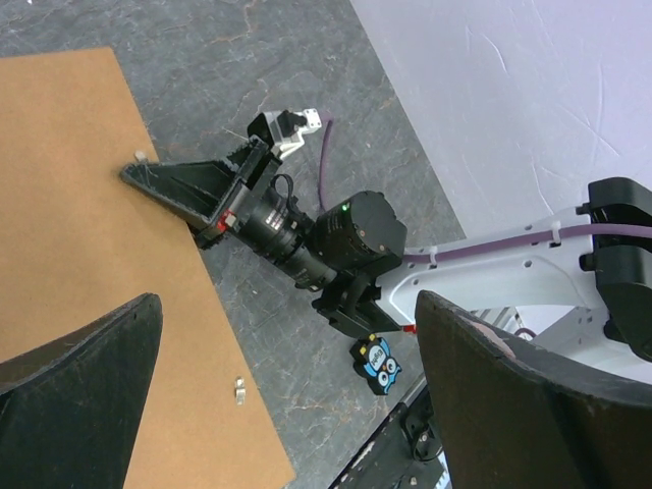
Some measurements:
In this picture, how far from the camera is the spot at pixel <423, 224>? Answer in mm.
The camera is 740 mm from the spot at pixel <423, 224>.
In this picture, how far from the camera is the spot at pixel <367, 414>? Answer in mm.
The camera is 544 mm from the spot at pixel <367, 414>.
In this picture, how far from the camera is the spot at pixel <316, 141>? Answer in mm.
The camera is 618 mm from the spot at pixel <316, 141>.
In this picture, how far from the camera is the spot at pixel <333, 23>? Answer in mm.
The camera is 729 mm from the spot at pixel <333, 23>.
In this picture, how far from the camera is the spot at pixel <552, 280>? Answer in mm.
The camera is 327 mm from the spot at pixel <552, 280>.
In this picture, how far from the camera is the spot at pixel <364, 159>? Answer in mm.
The camera is 681 mm from the spot at pixel <364, 159>.
